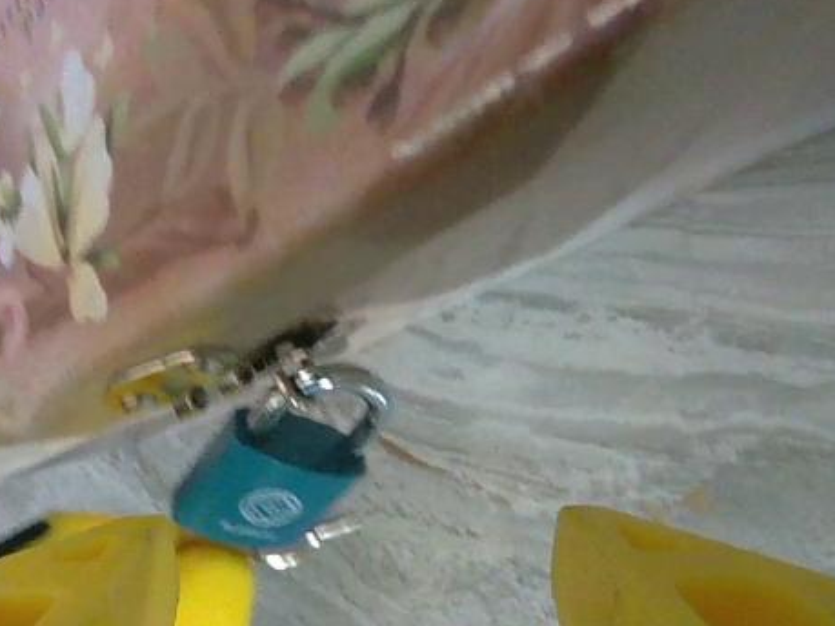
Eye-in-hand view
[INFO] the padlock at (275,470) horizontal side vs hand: left
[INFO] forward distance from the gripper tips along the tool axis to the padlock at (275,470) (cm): 1.9
